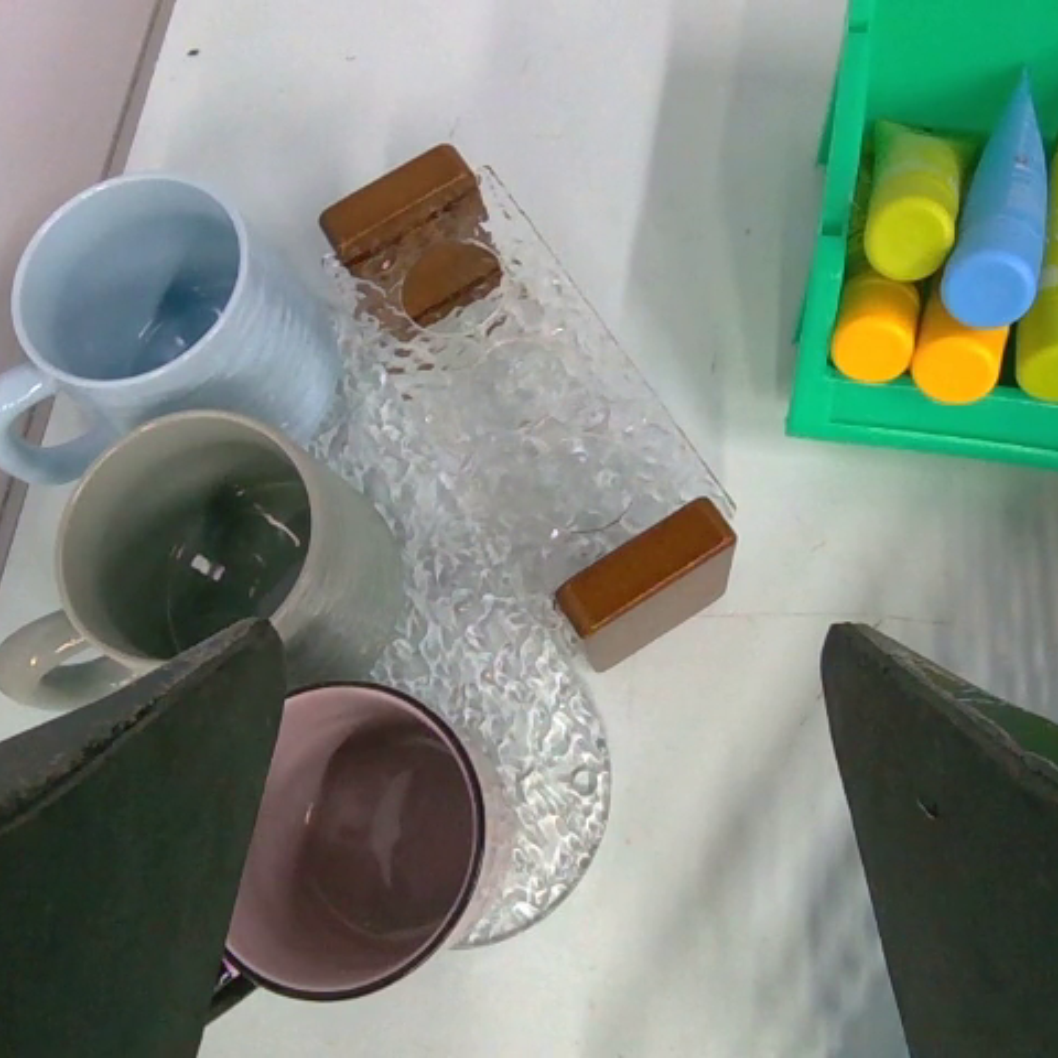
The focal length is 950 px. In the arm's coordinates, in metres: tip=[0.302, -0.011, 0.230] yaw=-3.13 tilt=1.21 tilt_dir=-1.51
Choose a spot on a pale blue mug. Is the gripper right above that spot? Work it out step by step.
Pale blue mug: at (150, 298)
Going straight down, the gripper lands at: (622, 775)
Gap right in the image ≈ -0.198 m
Gap up in the image ≈ 0.198 m
Image right, in the arm's axes = (cos(yaw), sin(yaw)) = (cos(-3.13), sin(-3.13)) = (-1.000, -0.012)
Image up, in the arm's axes = (-sin(yaw), cos(yaw)) = (0.012, -1.000)
Move = gap right * image right + gap up * image up = -0.198 * (-1.000, -0.012) + 0.198 * (0.012, -1.000) = (0.200, -0.196) m
Target = tip + move = (0.302, -0.011) + (0.200, -0.196) = (0.502, -0.207) m
Distance to move = sqrt(0.200^2 + (-0.196)^2) = 0.280 m
Lined up (within 0.02 m)? 0.280 >= 0.02, so no
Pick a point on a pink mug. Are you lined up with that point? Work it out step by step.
Pink mug: at (355, 836)
Going straight down, the gripper lands at: (622, 775)
Gap right in the image ≈ -0.099 m
Gap up in the image ≈ -0.023 m
Image right, in the arm's axes = (cos(yaw), sin(yaw)) = (cos(-3.13), sin(-3.13)) = (-1.000, -0.012)
Image up, in the arm's axes = (-sin(yaw), cos(yaw)) = (0.012, -1.000)
Move = gap right * image right + gap up * image up = -0.099 * (-1.000, -0.012) + (-0.023) * (0.012, -1.000) = (0.099, 0.024) m
Target = tip + move = (0.302, -0.011) + (0.099, 0.024) = (0.401, 0.013) m
Distance to move = sqrt(0.099^2 + 0.024^2) = 0.102 m
Lined up (within 0.02 m)? 0.102 >= 0.02, so no
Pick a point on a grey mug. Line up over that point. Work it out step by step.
Grey mug: at (186, 538)
Going straight down, the gripper lands at: (622, 775)
Gap right in the image ≈ -0.169 m
Gap up in the image ≈ 0.089 m
Image right, in the arm's axes = (cos(yaw), sin(yaw)) = (cos(-3.13), sin(-3.13)) = (-1.000, -0.012)
Image up, in the arm's axes = (-sin(yaw), cos(yaw)) = (0.012, -1.000)
Move = gap right * image right + gap up * image up = -0.169 * (-1.000, -0.012) + 0.089 * (0.012, -1.000) = (0.170, -0.087) m
Target = tip + move = (0.302, -0.011) + (0.170, -0.087) = (0.472, -0.098) m
Distance to move = sqrt(0.170^2 + (-0.087)^2) = 0.191 m
Lined up before moving (within 0.02 m)? 0.191 >= 0.02, so no
